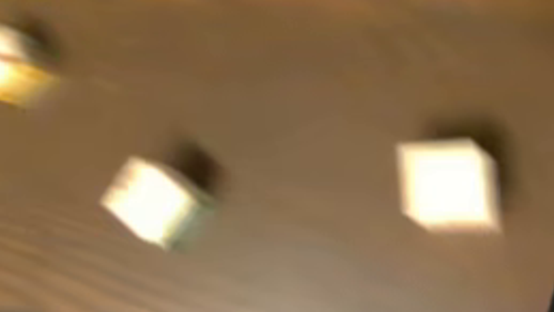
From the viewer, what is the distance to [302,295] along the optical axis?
333 mm

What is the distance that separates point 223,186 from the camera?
351mm

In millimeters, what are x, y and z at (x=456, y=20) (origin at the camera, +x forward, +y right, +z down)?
(326, 82, -63)

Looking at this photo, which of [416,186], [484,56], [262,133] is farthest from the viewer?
[262,133]

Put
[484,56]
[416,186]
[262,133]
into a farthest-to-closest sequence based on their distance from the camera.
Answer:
1. [262,133]
2. [484,56]
3. [416,186]

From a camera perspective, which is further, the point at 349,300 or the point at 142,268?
the point at 142,268

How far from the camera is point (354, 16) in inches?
13.46

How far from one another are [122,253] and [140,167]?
0.056 meters

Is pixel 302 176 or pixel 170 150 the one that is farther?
pixel 170 150

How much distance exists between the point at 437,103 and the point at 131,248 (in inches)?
6.65

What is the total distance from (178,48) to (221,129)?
5.2 cm

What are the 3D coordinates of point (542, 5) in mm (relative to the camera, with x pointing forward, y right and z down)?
(316, 116, -67)

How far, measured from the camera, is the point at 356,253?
1.076 ft

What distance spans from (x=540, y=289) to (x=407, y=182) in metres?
0.067

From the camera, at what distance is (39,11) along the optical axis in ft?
1.319

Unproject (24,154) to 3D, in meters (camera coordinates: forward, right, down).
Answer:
(0.391, -0.146, 0.000)

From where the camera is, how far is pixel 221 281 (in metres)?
0.346

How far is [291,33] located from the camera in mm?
351

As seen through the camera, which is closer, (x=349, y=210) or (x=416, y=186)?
(x=416, y=186)

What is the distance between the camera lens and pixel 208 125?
14.10 inches

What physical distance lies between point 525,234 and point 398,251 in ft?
0.171

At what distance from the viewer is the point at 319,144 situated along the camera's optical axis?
33.9 cm

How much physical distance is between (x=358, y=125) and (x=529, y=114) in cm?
7.3
